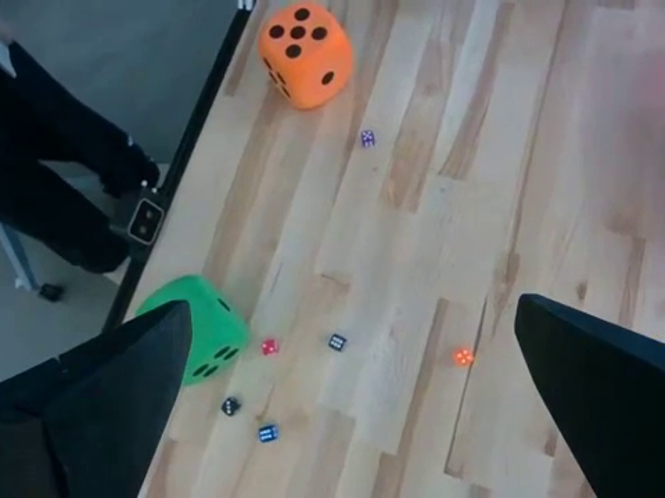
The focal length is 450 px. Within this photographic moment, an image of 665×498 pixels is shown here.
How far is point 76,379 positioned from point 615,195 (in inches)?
20.21

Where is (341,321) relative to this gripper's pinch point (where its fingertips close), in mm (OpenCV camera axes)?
(1, 56, 351)

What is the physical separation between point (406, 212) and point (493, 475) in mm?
262

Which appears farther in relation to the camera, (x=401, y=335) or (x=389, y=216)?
(x=389, y=216)

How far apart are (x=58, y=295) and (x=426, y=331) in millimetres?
1327

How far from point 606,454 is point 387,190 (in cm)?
42.2

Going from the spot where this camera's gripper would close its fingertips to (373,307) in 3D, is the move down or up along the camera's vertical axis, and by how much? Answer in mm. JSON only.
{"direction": "down", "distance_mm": 42}

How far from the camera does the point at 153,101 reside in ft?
5.115

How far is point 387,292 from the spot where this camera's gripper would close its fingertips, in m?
0.357

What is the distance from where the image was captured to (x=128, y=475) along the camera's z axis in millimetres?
79

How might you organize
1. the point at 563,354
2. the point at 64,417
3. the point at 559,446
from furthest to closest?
1. the point at 559,446
2. the point at 563,354
3. the point at 64,417

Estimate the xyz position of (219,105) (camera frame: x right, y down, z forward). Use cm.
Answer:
(-13.9, -17.6, 54.9)

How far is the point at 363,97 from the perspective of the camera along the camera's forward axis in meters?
0.526

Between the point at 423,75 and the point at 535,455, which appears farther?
the point at 423,75

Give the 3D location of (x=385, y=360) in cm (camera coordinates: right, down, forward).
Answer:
(5.2, 10.9, 44.5)

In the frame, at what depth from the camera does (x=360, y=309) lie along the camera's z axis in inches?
18.16

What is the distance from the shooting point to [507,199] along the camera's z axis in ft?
1.547

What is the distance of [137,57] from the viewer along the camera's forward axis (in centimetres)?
162.8

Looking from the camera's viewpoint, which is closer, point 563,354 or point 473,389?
point 563,354

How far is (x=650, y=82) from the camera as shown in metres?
0.485

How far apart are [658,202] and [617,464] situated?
1.538ft

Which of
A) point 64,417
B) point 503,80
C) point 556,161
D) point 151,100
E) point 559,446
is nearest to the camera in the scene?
point 64,417

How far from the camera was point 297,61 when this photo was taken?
0.456 metres

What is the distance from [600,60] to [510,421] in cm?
39.8

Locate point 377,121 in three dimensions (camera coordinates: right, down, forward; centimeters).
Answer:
(5.1, -14.6, 51.5)

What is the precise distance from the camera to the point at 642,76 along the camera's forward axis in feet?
1.601

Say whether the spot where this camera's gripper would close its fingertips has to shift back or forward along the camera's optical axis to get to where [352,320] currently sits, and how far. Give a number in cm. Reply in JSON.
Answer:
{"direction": "forward", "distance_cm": 35.0}
